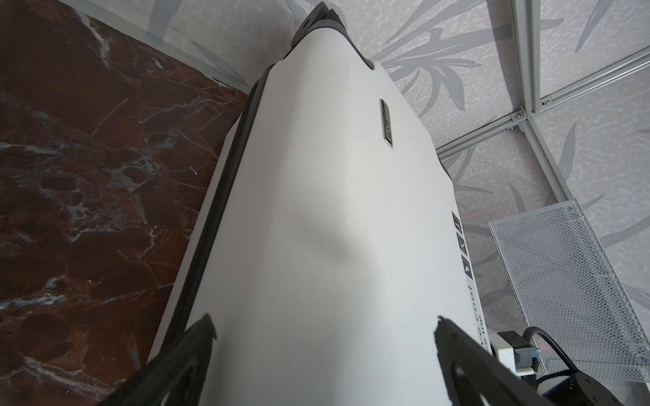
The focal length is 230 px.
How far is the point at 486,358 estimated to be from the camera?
0.228ft

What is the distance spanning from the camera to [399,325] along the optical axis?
13.8 centimetres

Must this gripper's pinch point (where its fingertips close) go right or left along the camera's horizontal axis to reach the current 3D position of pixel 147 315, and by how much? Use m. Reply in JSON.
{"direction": "left", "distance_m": 0.167}

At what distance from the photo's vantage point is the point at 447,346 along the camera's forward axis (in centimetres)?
8.4

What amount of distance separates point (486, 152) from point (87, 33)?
3.047ft

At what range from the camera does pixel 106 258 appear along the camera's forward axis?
208 millimetres

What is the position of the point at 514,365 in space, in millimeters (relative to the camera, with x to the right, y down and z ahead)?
(241, 194, 289)

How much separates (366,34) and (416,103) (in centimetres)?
24.9

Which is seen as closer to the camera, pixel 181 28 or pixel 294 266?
pixel 294 266

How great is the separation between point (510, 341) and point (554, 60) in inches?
23.37

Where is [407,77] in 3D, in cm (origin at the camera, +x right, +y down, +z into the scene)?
(18.0, -25.3, 49.4)

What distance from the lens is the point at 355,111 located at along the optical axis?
0.581 feet

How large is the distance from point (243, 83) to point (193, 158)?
0.197m

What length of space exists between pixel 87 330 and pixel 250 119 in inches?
8.29

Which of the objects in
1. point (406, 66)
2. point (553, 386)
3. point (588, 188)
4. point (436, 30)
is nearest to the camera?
point (553, 386)

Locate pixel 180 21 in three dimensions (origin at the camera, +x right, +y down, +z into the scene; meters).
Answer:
(-0.202, -0.237, 0.320)

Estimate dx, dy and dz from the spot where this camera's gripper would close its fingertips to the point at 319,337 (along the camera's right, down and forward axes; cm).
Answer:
(-0.2, 0.7, 1.1)

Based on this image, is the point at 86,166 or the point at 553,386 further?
the point at 553,386

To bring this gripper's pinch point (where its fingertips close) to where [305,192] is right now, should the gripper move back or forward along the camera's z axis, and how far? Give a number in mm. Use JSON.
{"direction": "forward", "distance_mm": 34}

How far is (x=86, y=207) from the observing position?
0.688ft

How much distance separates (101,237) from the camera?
0.211 meters

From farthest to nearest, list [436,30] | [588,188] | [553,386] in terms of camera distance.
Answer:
1. [588,188]
2. [436,30]
3. [553,386]

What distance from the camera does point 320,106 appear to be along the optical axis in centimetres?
15.9

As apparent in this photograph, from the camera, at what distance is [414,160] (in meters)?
0.232

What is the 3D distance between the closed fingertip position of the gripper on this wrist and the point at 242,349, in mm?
34

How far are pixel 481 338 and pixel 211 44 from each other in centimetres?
50.4

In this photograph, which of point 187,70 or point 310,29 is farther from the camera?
point 187,70
